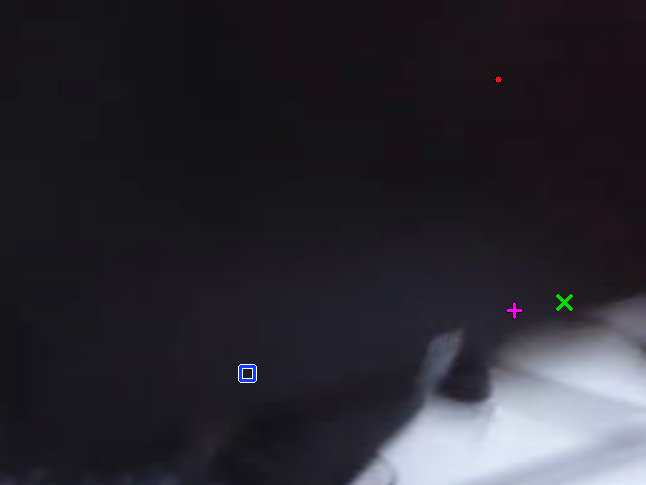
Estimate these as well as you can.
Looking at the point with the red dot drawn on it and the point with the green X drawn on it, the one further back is the point with the green X drawn on it.
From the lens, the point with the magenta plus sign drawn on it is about 0.705 metres away.
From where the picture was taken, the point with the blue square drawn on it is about 0.619 metres away.
